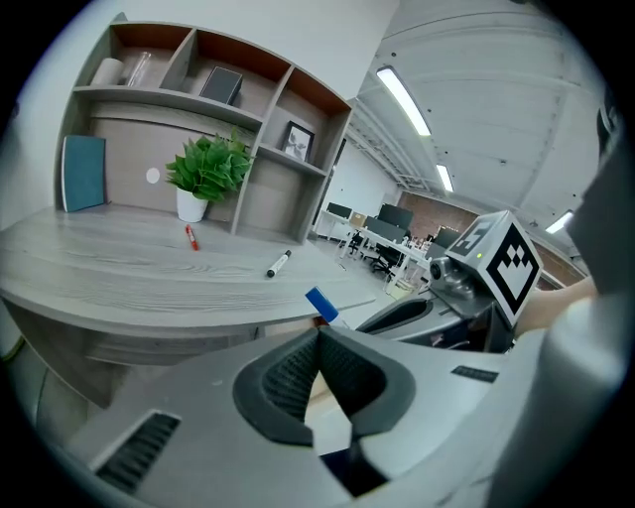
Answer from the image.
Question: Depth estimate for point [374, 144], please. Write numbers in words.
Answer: three hundred sixteen centimetres

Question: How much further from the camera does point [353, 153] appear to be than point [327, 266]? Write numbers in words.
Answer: two hundred ninety-nine centimetres

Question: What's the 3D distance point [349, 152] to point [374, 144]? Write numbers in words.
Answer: sixty-six centimetres

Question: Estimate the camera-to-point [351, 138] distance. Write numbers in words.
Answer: three hundred thirteen centimetres

